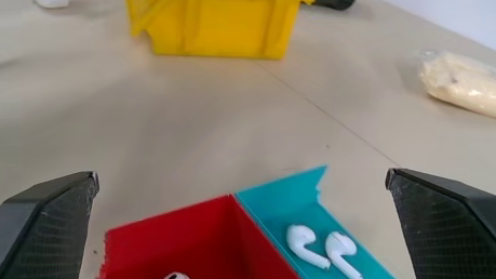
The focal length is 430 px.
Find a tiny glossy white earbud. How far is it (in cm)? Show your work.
Location: (299, 237)
Edge pixels: (293, 225), (315, 265)
Apparent size = √((315 − 293)² + (265 − 225)²) = 46 px
Real size ≈ 2.7 cm
Depth = focal length × real size ÷ apparent size = 430 × 2.7 ÷ 46 = 25.2 cm
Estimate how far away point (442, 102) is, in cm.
48.0
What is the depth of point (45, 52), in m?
0.405
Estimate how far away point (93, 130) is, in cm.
32.5
